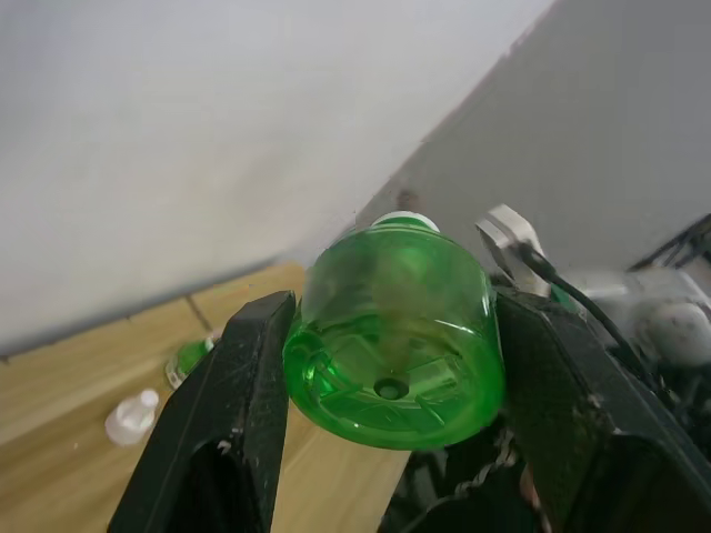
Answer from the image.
Input: Could you tell me the width of the translucent green liquid bottle near (x=393, y=365)?
Output: 4 centimetres
Input: What distance separates the translucent green liquid bottle near (x=393, y=365) from the camera?
Output: 8 centimetres
